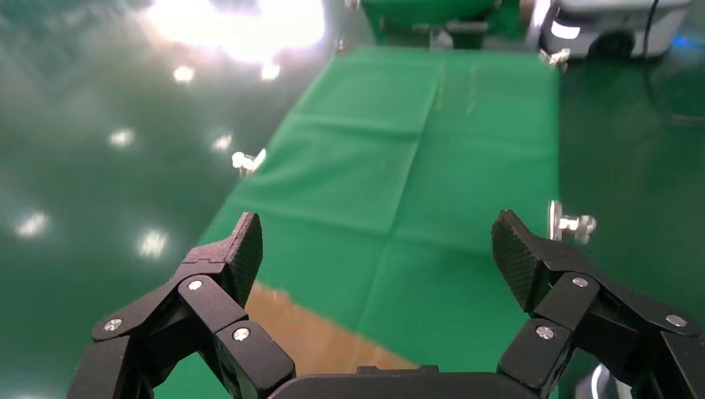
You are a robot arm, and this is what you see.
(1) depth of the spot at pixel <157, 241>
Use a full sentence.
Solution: The spot at pixel <157, 241> is at a depth of 0.640 metres.
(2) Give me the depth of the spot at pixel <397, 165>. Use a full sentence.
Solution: From where the picture was taken, the spot at pixel <397, 165> is about 0.683 metres away.
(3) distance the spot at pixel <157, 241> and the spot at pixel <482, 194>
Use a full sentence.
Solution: The spot at pixel <157, 241> and the spot at pixel <482, 194> sit about 0.580 metres from each other.
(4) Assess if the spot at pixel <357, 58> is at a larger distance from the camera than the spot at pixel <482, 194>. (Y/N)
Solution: Y
